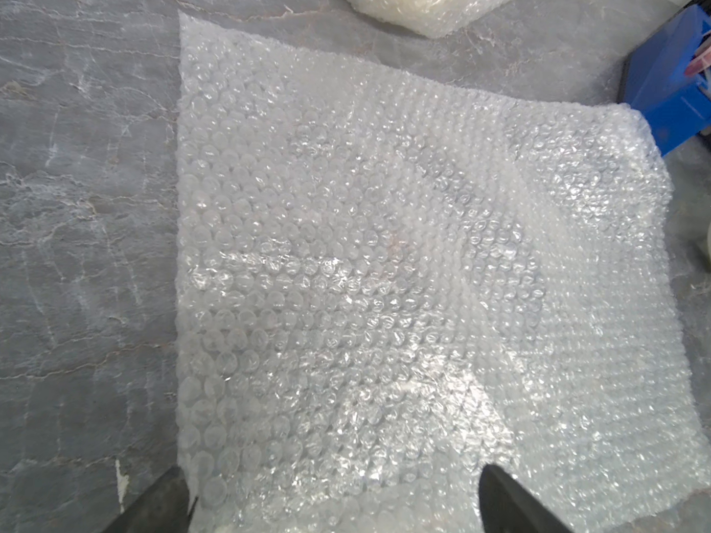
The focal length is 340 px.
pointing line of jaws within 3 centimeters of the bubble wrap sheet seen at (429, 321)
Format: JSON
Answer:
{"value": false}
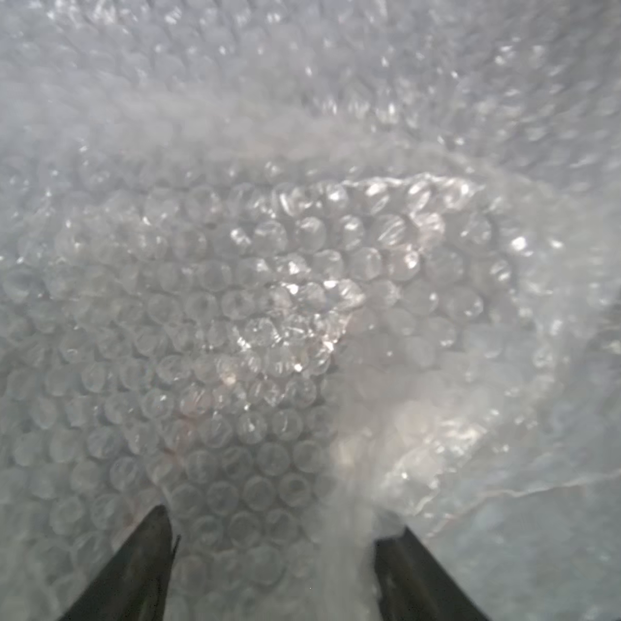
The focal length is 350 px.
pointing line of jaws within 2 centimeters of the bubble wrap sheet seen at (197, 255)
Format: JSON
Answer:
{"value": false}
